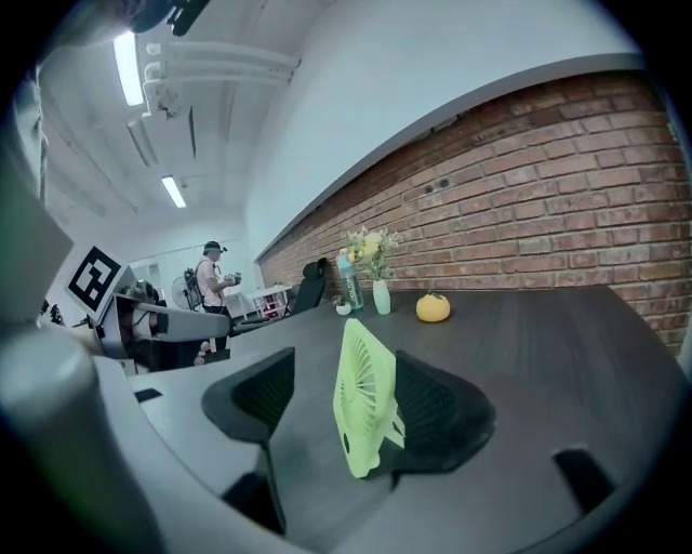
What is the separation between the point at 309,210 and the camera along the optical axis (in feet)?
4.221

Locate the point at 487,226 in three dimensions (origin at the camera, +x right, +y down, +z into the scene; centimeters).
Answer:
(52.6, -17.1, 47.3)

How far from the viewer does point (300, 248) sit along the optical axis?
5.833ft

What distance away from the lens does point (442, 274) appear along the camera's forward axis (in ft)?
2.158

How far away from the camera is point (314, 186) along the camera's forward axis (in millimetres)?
1045

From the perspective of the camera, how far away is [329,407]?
234 mm

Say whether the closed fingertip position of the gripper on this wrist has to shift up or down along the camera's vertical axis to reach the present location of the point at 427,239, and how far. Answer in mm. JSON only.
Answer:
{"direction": "up", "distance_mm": 204}

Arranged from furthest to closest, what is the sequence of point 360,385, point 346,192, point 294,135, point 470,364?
point 294,135 > point 346,192 > point 470,364 > point 360,385

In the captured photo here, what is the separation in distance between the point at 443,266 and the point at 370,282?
1.567 feet

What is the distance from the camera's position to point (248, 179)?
2.860 meters

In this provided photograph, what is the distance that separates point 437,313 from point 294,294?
1873 millimetres

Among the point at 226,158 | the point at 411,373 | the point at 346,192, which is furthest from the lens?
the point at 226,158

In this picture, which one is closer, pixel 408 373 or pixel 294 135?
pixel 408 373

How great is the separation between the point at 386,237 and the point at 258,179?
2507 millimetres

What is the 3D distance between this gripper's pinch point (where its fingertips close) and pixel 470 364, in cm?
30.3

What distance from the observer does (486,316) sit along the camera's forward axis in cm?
36.3

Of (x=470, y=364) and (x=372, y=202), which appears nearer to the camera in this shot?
(x=470, y=364)

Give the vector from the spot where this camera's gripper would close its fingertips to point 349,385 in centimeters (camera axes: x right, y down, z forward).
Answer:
(1.4, 8.3, 6.7)

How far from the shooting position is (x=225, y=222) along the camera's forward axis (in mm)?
3828

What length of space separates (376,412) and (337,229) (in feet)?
3.777

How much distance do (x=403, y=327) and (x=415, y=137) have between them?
0.766 meters

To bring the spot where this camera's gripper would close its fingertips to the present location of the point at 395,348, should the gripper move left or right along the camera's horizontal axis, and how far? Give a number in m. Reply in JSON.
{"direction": "right", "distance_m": 0.132}

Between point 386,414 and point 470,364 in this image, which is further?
point 470,364

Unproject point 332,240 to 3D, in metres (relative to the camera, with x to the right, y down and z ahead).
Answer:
(-0.090, -0.255, 1.260)

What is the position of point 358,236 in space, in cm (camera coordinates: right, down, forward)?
(5.4, -13.7, 59.8)

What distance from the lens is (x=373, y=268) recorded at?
591 millimetres

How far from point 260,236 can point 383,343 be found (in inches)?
116.43
